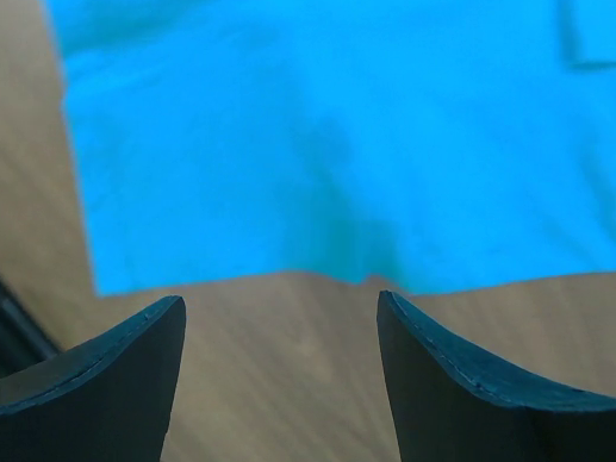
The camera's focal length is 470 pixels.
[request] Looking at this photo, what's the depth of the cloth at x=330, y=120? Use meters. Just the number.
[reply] 0.216
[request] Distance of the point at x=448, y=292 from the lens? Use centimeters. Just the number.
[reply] 24.2
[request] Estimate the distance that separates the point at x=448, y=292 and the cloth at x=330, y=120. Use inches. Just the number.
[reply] 4.2
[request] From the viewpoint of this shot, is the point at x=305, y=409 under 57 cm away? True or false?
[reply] True
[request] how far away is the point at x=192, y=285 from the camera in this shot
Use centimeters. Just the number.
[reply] 24.3
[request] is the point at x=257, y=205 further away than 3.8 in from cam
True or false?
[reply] True
